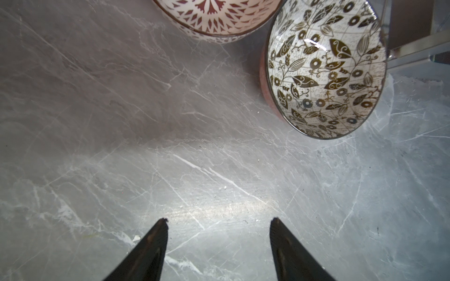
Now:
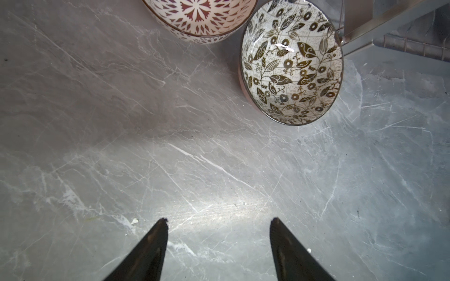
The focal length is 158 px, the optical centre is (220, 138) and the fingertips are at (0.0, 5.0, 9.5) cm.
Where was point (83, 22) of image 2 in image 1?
[76, 13]
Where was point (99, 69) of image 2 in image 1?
[95, 69]
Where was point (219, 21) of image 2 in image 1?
[236, 14]
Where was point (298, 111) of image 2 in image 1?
[324, 120]
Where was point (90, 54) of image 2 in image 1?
[84, 52]
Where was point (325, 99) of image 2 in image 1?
[359, 110]
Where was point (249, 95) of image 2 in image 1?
[272, 98]
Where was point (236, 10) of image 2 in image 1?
[257, 1]
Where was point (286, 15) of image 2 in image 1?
[323, 4]
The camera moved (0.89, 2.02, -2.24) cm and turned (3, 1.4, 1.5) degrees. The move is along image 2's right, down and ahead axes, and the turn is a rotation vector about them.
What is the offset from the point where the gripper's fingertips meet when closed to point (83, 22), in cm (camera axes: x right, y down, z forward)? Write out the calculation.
Same point in image 1: (76, 13)
Lens distortion: small
Without the rotation = (76, 13) rotated by (-3, -1.4, -1.5) degrees = (71, 27)
Disparity in x = 71 − 83 = -12 px
Pixels from centre = 71 − 220 = -149 px
Depth = (focal length × move right − pixels from centre × move ahead) / disparity = (158 × 0.89 − (-149) × (-2.24)) / (-12) = (140.62 − 333.76) / (-12) = -193.14 / (-12) = 16.1 cm
Right of the camera ≈ -13.9 cm
Down from the camera ≈ -11.1 cm
Offset = (right, down, depth) − fingertips = (-13.9, -11.1, 16.1) − (0.0, 5.0, 9.5) = (-13.9, -16.1, 6.6) cm
Between the fingers? no
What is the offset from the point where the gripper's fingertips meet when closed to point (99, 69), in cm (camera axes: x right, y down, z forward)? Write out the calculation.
Same point in image 1: (95, 69)
Lens distortion: small
Without the rotation = (95, 69) rotated by (-3, -1.4, -1.5) degrees = (90, 81)
Disparity in y = 81 − 69 = 12 px
Pixels from centre = 81 − 138 = -57 px
Depth = (focal length × move down − pixels from centre × move ahead) / disparity = (158 × 2.02 − (-57) × (-2.24)) / 12 = (319.16 − 127.68) / 12 = 191.48 / 12 = 16.0 cm
Right of the camera ≈ -12.3 cm
Down from the camera ≈ -6.5 cm
Offset = (right, down, depth) − fingertips = (-12.3, -6.5, 16.0) − (0.0, 5.0, 9.5) = (-12.3, -11.5, 6.5) cm
Between the fingers? no
